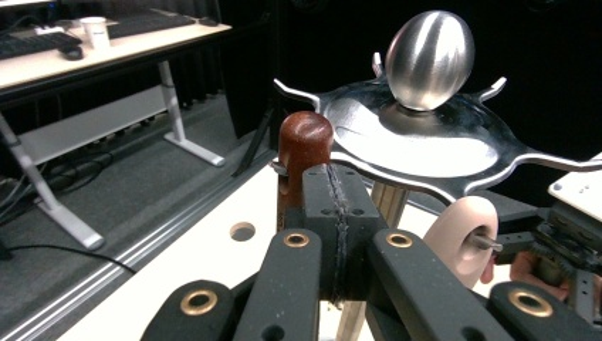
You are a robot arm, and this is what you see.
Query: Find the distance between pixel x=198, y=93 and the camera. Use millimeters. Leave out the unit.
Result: 2451
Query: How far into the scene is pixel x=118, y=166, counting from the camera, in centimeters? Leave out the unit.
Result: 179.1
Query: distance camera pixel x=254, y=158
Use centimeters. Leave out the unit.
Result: 190.4
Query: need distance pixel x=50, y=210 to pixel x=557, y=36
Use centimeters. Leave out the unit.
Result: 219.4
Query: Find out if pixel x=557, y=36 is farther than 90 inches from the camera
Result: no
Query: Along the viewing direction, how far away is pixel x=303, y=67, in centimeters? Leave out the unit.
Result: 172.2
